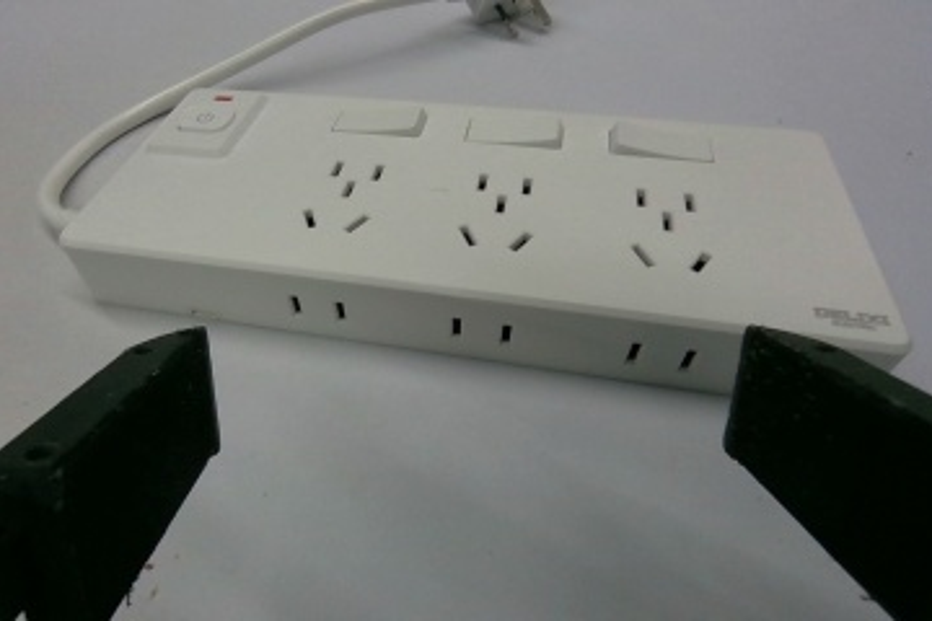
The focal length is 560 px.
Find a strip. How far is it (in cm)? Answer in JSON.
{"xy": [493, 234], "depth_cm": 14.9}
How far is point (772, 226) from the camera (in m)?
0.147
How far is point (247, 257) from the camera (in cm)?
14.7
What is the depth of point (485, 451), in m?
0.135
